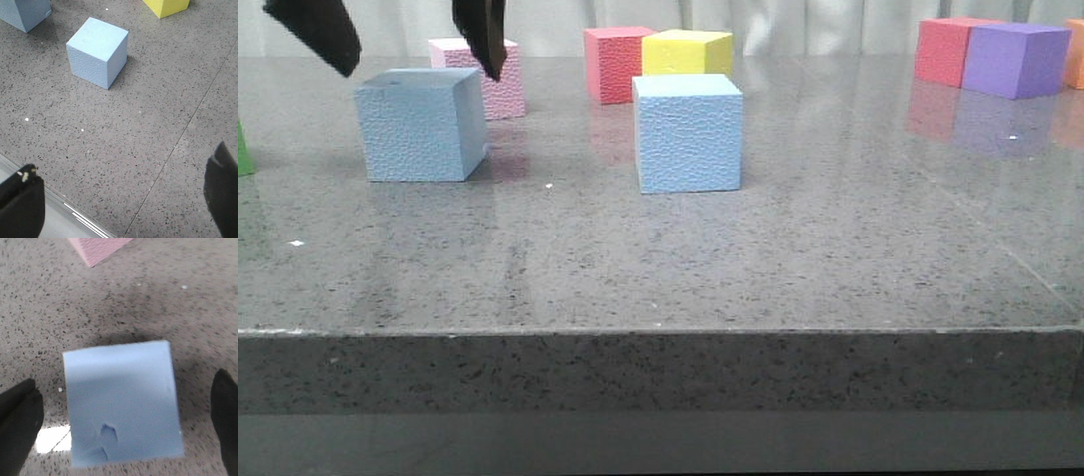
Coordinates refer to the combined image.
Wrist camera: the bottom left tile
The scene depth at the pink cube located at (100, 248) is 19 cm.
The scene depth at point (56, 367) is 20 cm.
The scene depth at point (125, 468) is 19 cm.
The scene depth at point (135, 391) is 13 cm.
The scene depth at point (143, 453) is 13 cm.
The scene depth at point (163, 338) is 19 cm.
The scene depth at point (64, 263) is 20 cm.
